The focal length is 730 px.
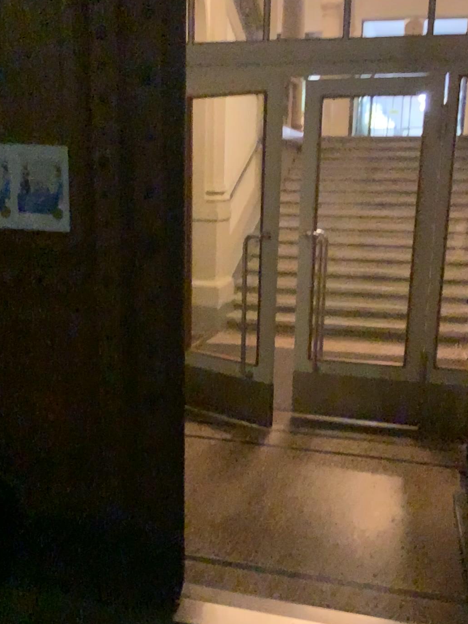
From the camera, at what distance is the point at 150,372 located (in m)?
2.64

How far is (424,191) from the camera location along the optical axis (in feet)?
14.9

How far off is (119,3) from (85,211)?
69cm

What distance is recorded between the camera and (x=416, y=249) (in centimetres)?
461

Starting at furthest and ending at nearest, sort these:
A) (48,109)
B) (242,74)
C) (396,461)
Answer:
(242,74) → (396,461) → (48,109)

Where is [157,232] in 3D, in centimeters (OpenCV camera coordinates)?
(-26, -27, 252)

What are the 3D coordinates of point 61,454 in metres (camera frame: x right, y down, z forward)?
(-0.67, 0.55, 2.81)

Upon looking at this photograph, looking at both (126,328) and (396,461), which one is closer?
(126,328)

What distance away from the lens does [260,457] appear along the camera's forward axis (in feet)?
14.0

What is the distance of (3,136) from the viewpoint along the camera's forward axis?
2.65m

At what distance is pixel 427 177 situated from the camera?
4.52 m

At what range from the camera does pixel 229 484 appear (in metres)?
3.87

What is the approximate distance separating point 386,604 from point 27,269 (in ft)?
6.12

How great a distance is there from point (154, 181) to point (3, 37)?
2.47ft

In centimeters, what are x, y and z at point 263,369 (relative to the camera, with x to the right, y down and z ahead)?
(20, 38, 484)

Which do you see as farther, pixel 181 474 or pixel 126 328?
pixel 181 474

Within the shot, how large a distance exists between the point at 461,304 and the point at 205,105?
208 cm

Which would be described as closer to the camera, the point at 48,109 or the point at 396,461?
the point at 48,109

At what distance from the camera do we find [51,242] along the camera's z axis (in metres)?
2.66

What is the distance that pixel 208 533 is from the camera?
3329 millimetres

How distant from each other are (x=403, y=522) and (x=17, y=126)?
2.46 meters

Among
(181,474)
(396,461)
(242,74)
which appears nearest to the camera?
(181,474)

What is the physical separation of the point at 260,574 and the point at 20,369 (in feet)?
4.22
